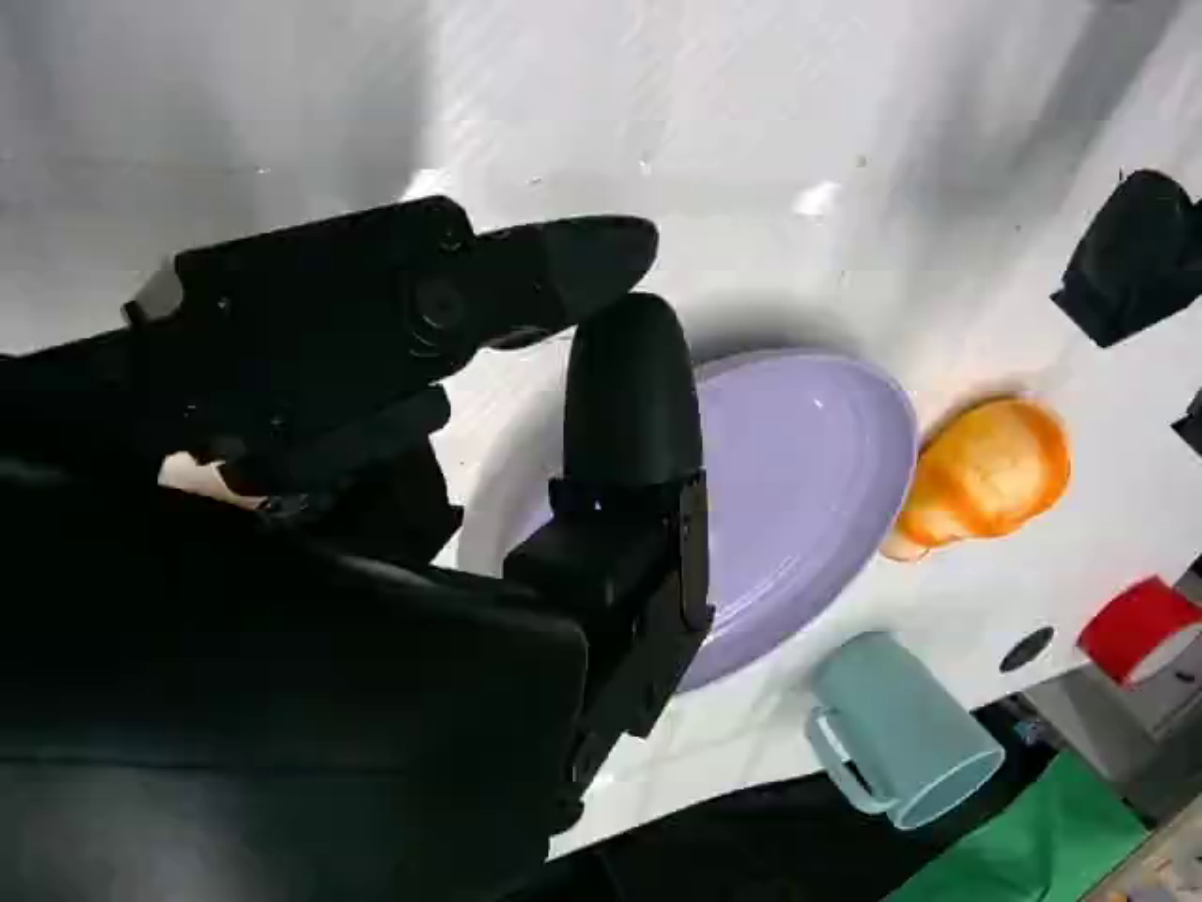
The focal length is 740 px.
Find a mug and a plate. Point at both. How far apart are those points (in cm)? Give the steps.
Mug: pixel (904, 733), depth ≈ 42.1 cm
Plate: pixel (808, 470), depth ≈ 32.7 cm
Difference across the image ≈ 17.4 cm
Depth difference = 42.1 - 32.7 = 9.4 cm
Total distance = sqrt(difference across the image^2 + depth difference^2) = sqrt(17.4^2 + 9.4^2) = 19.8 cm
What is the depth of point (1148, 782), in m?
1.943
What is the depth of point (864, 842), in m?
0.902
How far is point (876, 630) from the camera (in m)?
0.476
